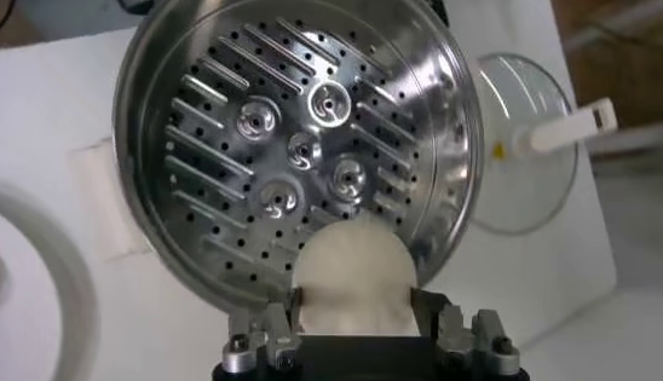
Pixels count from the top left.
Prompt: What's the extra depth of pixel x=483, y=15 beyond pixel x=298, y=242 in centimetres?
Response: About 27.1 cm.

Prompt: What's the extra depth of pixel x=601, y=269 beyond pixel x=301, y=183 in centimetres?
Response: About 32.9 cm.

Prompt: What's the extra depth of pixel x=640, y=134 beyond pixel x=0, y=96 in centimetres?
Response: About 78.3 cm.

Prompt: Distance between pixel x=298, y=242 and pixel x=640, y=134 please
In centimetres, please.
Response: About 130.6 cm.

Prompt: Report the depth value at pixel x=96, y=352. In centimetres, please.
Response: About 44.7 cm.

